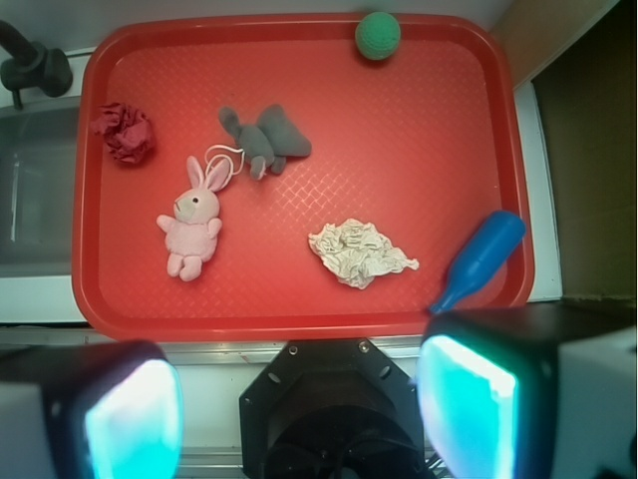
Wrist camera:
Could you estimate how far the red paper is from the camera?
approximately 11.0 in

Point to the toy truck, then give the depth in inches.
toy truck not found

